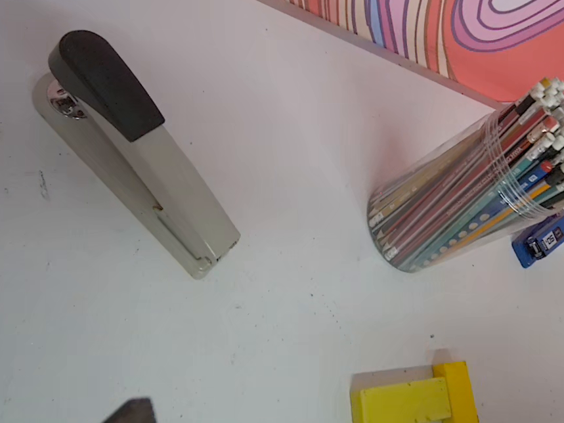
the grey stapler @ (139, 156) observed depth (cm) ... 26.7
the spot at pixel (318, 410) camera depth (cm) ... 31.2
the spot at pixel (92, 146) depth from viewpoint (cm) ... 29.4
